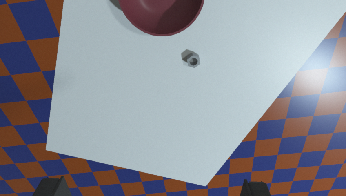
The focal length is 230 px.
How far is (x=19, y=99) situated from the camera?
402 mm

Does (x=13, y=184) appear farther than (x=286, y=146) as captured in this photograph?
Yes

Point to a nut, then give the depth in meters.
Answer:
(195, 62), 0.362 meters

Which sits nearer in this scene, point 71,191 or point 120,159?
point 120,159

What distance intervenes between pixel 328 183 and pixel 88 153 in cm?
58.5

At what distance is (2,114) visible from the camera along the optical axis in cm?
42.0

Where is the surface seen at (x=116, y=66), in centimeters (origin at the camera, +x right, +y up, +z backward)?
(-9.2, 5.1, -36.9)

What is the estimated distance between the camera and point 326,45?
357 millimetres

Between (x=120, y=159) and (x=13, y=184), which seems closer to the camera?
(x=120, y=159)

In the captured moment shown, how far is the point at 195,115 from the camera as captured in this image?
43.2cm

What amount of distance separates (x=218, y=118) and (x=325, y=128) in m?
0.223

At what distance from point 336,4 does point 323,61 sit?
90mm

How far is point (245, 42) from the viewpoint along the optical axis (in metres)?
0.350

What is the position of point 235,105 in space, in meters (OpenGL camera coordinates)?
(0.115, -0.013, -0.420)

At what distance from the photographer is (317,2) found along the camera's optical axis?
0.319m

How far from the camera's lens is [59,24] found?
328mm

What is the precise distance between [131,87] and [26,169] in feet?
1.102

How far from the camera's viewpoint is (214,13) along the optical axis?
324 millimetres
